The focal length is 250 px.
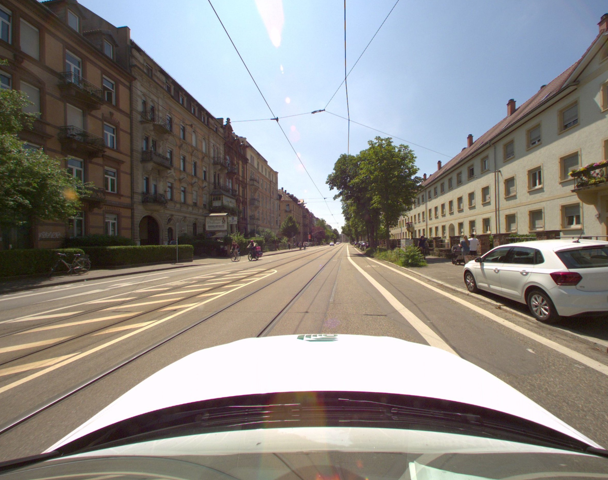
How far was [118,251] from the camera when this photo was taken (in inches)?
590

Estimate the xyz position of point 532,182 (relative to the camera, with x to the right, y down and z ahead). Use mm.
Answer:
(16830, -4205, 17670)

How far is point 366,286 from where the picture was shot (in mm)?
7933

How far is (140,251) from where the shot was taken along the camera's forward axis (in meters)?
16.4

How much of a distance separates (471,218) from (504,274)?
25.2 metres

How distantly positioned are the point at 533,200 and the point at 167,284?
2358 centimetres

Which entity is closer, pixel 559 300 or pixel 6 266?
pixel 559 300

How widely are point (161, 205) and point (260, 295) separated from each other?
70.1ft

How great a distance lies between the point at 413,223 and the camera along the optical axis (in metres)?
48.9

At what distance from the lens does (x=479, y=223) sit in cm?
2483

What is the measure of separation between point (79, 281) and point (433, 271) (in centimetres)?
1536

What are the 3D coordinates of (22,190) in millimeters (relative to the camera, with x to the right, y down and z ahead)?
(-10740, -1878, 10002)

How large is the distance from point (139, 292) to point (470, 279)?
10105 millimetres

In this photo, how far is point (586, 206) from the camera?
13.5 m

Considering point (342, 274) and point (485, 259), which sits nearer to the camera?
point (485, 259)

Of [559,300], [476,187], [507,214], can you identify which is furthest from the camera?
[476,187]

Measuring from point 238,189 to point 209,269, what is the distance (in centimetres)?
3196

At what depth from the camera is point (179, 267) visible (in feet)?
54.0

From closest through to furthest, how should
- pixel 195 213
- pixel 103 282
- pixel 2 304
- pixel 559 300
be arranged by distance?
pixel 559 300
pixel 2 304
pixel 103 282
pixel 195 213

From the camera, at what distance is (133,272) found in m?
13.5

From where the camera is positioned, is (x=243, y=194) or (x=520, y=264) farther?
(x=243, y=194)

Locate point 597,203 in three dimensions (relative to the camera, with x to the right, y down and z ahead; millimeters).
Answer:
(15850, -1973, 12780)

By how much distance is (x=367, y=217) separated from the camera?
33392mm
